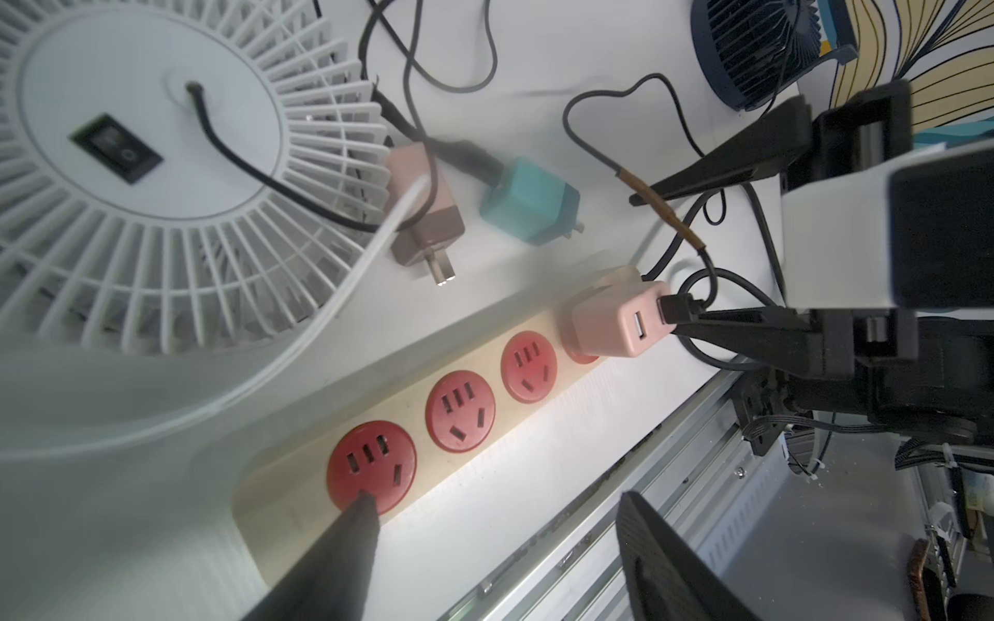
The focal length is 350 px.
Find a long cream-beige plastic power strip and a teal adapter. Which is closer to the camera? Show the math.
Long cream-beige plastic power strip: at (284, 512), depth ≈ 13.4 cm
Teal adapter: at (533, 203), depth ≈ 19.4 cm
Comparison: 13.4 < 19.4
Closer to the camera: long cream-beige plastic power strip
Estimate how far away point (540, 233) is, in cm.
21.6
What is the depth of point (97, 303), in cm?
8.8
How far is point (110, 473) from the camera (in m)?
0.132
